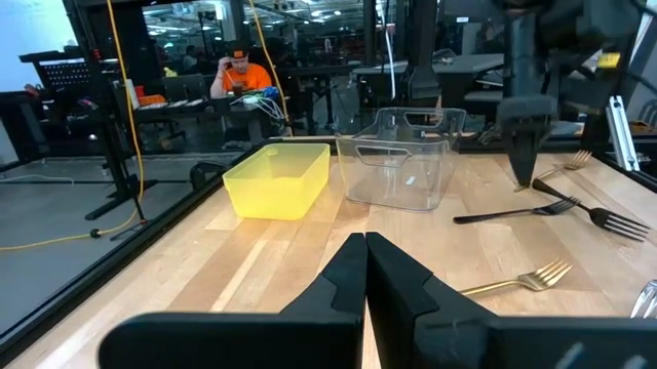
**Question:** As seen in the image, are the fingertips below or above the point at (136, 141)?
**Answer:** Below

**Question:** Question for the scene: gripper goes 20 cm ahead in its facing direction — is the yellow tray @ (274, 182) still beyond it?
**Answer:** Yes

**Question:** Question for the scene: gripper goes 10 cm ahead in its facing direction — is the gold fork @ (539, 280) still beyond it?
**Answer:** Yes

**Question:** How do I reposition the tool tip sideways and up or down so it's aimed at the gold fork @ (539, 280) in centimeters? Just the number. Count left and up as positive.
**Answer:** [-20, -15]

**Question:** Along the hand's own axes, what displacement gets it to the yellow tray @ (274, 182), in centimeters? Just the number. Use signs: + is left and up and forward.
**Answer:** [9, -10, 35]

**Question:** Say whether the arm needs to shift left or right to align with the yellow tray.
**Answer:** left

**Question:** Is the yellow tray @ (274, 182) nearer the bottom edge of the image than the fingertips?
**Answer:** No

